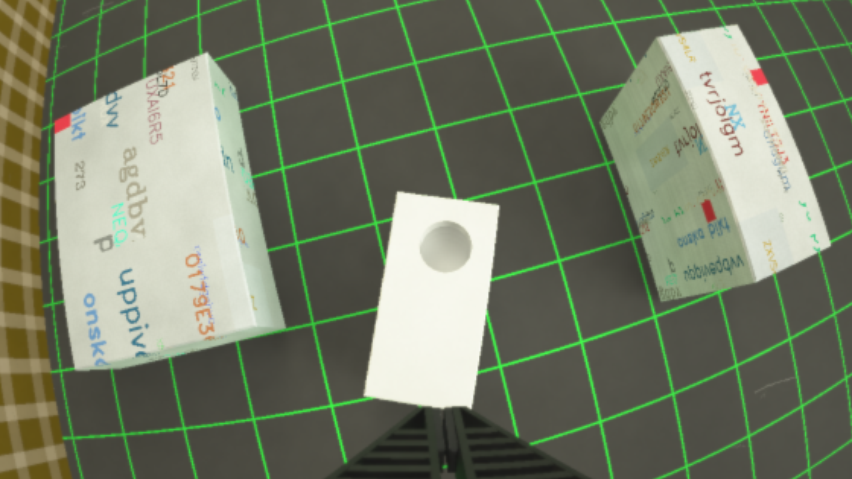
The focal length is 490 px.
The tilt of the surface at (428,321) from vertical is 90°.
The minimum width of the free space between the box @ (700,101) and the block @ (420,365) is 2.6in.
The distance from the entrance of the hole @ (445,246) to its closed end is 0.4in.
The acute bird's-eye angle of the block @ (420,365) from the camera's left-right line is 82°.
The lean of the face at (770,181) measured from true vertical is 90°.
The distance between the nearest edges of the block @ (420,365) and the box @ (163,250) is 1.7in.
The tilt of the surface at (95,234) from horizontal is 0°.
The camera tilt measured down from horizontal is 79°.
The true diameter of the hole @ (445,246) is 0.7in.
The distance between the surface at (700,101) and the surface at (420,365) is 5.1in.
